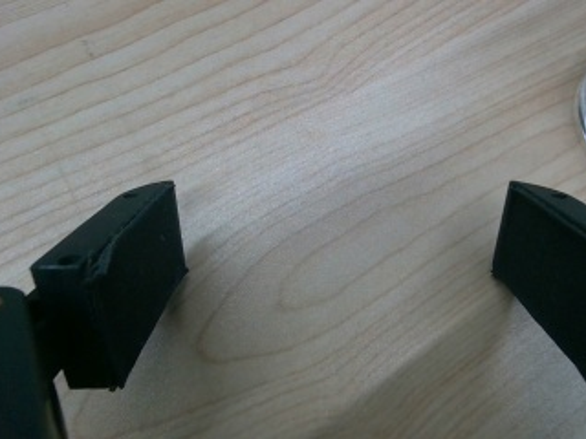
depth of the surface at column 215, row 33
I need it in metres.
0.138 metres, roughly.
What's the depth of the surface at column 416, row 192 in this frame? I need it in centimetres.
I'd estimate 11.2 centimetres.
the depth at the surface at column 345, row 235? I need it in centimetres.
The depth is 10.8 centimetres.
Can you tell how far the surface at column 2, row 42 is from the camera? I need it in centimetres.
I'd say 13.9 centimetres.
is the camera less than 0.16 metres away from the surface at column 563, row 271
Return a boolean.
True
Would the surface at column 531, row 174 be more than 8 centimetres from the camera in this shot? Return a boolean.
True
